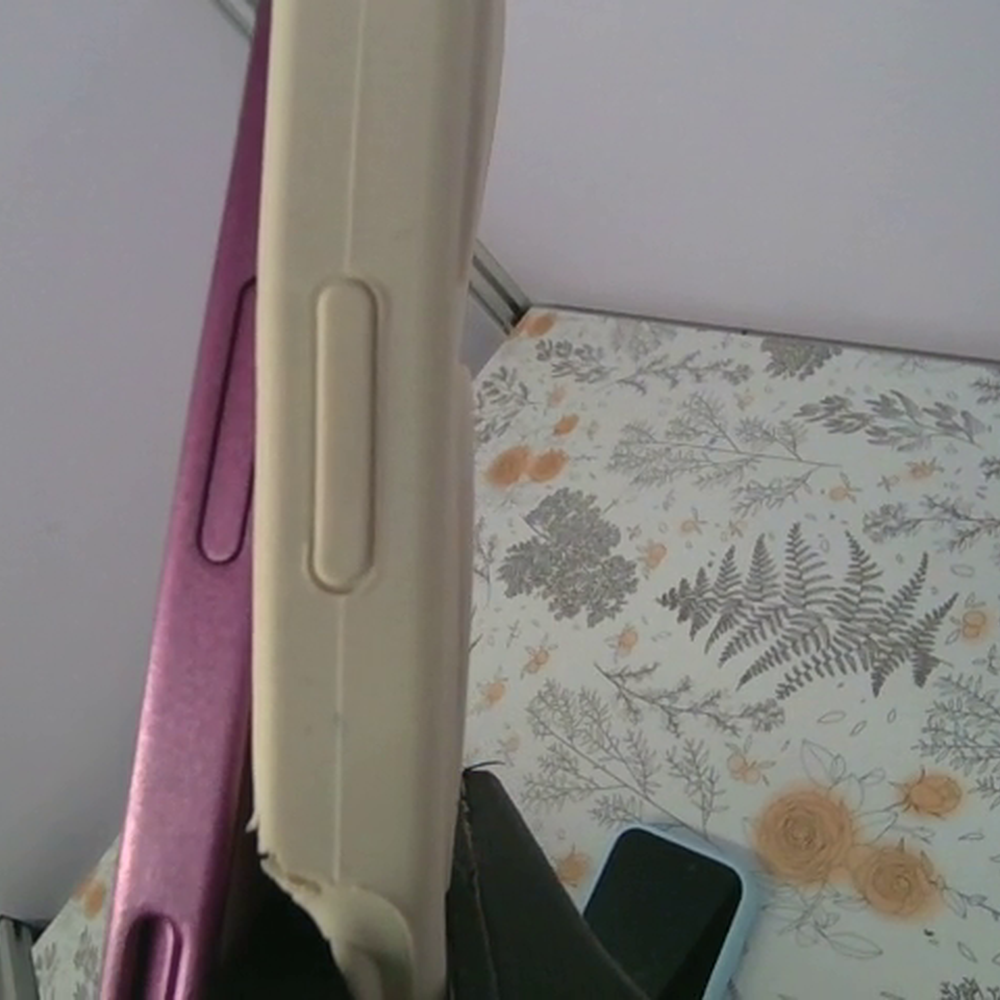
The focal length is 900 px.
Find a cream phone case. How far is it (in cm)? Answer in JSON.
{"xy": [386, 63], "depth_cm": 5.1}
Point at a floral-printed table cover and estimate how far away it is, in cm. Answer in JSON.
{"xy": [884, 598], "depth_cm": 43.5}
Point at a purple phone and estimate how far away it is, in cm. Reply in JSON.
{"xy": [190, 765], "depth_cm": 5.9}
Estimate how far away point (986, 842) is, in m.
0.35
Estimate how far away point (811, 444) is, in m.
0.52
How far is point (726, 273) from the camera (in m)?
0.58
